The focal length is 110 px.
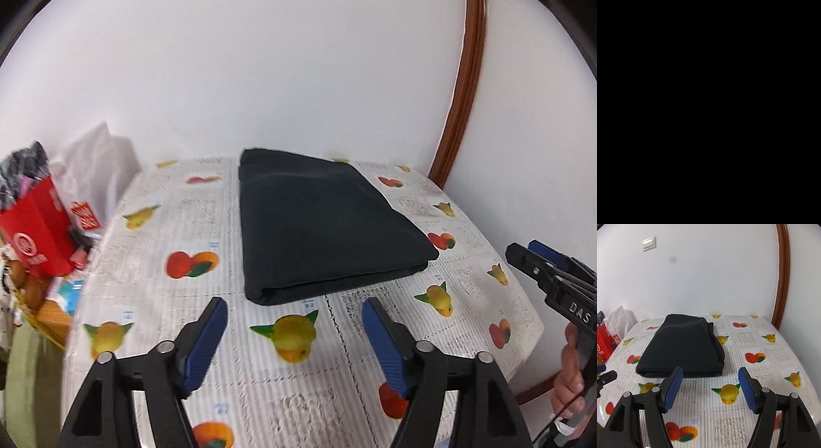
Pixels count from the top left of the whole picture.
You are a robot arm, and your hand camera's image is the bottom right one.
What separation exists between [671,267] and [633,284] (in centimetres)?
26.7

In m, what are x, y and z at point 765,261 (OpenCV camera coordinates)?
(0.333, -0.447, 0.450)

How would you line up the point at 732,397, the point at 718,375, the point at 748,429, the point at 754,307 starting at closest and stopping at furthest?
1. the point at 748,429
2. the point at 732,397
3. the point at 718,375
4. the point at 754,307

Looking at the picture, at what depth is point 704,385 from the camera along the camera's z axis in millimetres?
279

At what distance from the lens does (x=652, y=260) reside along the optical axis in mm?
418

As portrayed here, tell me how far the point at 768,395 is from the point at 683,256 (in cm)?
61.8

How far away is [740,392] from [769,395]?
0.222 metres

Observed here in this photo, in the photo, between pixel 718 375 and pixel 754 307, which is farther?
pixel 754 307

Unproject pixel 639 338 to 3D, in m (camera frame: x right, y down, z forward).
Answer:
(-0.357, 0.010, 0.462)

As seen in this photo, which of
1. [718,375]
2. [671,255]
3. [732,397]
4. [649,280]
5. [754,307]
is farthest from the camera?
[754,307]

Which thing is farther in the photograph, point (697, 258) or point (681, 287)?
point (681, 287)

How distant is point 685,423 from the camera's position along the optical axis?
185 mm

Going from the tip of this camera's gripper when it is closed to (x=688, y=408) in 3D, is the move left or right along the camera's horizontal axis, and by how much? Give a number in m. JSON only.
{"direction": "left", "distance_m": 0.054}

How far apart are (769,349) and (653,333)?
0.555m

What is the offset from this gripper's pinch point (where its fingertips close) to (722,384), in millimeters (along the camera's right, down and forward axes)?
(38, 95, 152)

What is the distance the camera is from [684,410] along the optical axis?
215mm

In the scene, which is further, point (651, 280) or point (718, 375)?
point (651, 280)

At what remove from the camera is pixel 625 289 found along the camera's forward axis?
1.581 feet

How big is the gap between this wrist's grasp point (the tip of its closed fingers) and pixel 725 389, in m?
0.179

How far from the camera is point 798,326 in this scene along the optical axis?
0.452 meters

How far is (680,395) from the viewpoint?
24.9 centimetres

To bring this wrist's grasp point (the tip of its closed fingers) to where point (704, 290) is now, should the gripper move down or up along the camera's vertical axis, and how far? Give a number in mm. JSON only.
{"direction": "up", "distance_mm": 300}

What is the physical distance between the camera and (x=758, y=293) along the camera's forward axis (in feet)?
1.891

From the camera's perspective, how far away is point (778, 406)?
58 millimetres

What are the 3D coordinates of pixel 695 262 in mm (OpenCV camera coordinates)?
(-70, -385, 461)

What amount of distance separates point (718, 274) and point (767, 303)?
0.368m

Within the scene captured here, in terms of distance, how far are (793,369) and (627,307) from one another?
971 mm
